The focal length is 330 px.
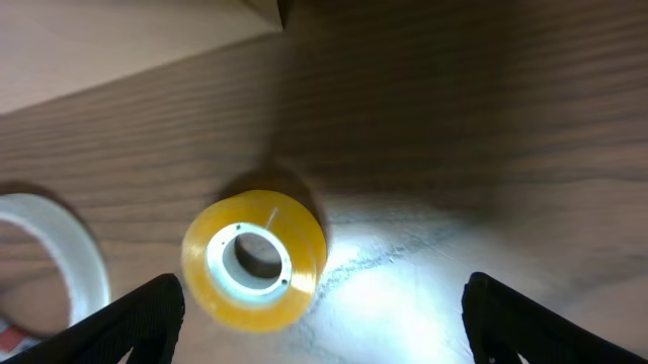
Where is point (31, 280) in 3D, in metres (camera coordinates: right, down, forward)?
(-0.155, 0.054, 0.175)

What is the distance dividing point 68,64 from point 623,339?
252 mm

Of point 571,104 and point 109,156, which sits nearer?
point 571,104

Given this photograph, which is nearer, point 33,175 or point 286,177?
point 286,177

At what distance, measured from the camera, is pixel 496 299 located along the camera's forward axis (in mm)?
78

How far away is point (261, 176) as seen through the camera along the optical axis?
13.8 centimetres

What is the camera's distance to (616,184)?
11.2cm

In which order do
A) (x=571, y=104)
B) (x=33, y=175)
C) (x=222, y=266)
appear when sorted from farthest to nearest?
(x=33, y=175) > (x=222, y=266) > (x=571, y=104)

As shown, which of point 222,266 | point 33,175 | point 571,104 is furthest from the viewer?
point 33,175

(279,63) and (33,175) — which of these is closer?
(279,63)

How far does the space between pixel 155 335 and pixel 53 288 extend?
0.137 meters

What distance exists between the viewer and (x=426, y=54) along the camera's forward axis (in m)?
0.117

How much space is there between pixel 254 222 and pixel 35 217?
114 millimetres

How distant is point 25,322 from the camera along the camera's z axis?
181 mm

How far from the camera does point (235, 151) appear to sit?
138mm

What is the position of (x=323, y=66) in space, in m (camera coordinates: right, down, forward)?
(0.001, -0.044, 0.125)

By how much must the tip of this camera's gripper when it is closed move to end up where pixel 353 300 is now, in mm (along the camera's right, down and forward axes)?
(14, 16, 44)

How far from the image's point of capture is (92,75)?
0.145 meters

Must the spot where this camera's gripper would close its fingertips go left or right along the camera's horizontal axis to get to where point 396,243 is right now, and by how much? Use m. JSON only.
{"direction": "right", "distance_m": 0.030}

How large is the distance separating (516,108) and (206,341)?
167 mm

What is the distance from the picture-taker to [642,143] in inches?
4.26

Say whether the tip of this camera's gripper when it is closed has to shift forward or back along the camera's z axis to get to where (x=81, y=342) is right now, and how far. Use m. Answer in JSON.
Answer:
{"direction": "back", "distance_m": 0.036}

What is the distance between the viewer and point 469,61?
0.115 m

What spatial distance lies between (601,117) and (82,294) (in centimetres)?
22.7

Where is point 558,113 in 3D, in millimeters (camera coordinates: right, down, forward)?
(82, -23, 112)

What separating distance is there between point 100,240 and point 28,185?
0.047 m

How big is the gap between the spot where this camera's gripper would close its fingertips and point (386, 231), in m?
0.047
